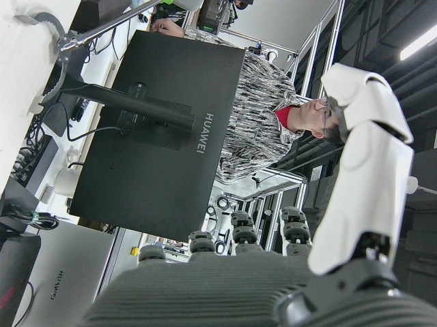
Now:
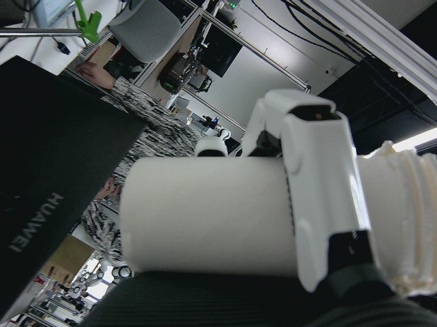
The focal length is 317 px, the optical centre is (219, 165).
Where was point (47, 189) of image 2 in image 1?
[203, 111]
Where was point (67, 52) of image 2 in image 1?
[146, 20]
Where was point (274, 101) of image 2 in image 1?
moved
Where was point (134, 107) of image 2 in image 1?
hidden
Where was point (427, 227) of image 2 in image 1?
out of view
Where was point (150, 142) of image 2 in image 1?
hidden
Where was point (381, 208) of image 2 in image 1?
out of view
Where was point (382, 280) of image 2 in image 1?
on the gripper
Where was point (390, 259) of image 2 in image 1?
out of view
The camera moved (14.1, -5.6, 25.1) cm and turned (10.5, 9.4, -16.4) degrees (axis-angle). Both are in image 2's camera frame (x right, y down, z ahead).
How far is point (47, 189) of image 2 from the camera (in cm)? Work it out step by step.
Match in image 1: (203, 111)
Lens distortion: small
Without the rotation = (203, 111) rotated by (-10.5, -9.4, 16.4) degrees = (159, 159)
Disparity in x = 159 - 47 = 112 px
Pixels from centre = 159 - 219 = -60 px
Depth = (focal length * move right - pixels from centre * move ahead) / disparity = (317 * 14.1 - (-60) * 25.1) / 112 = (4469.7 - (-1506)) / 112 = 5975.7 / 112 = 53.4 cm
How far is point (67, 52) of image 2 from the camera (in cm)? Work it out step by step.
Match in image 1: (146, 20)
Lens distortion: small
Without the rotation = (146, 20) rotated by (-10.5, -9.4, 16.4) degrees = (132, 59)
Disparity in x = 132 - 67 = 65 px
Pixels from centre = 132 - 219 = -87 px
Depth = (focal length * move right - pixels from centre * move ahead) / disparity = (317 * 14.1 - (-87) * 25.1) / 65 = (4469.7 - (-2183.7)) / 65 = 6653.4 / 65 = 102.4 cm
